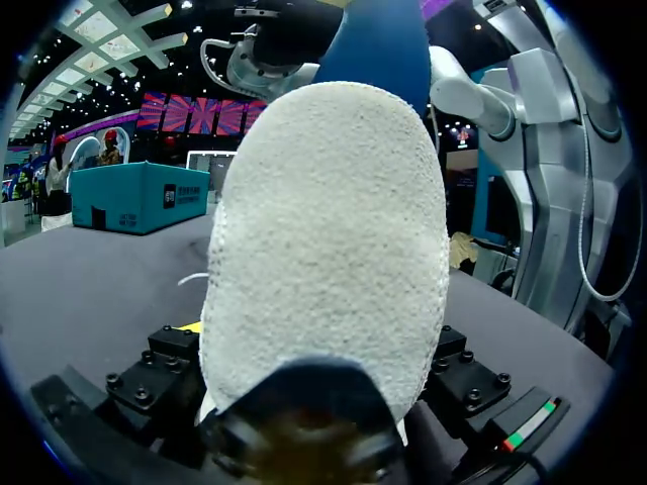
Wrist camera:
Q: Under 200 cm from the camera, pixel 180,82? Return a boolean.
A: False
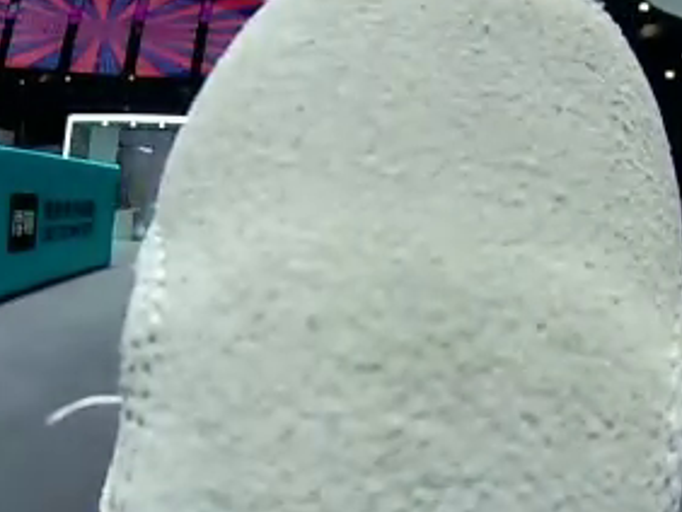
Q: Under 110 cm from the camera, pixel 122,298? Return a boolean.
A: True
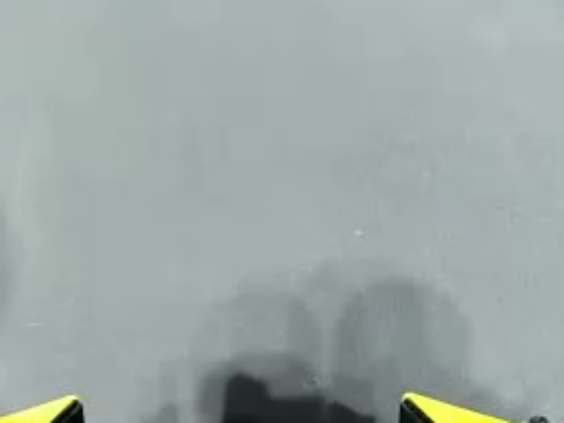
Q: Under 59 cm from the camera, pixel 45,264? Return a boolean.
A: True
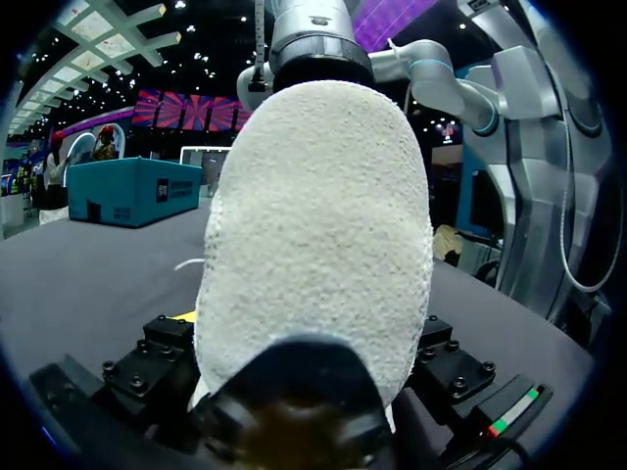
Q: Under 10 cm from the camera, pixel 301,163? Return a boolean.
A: True
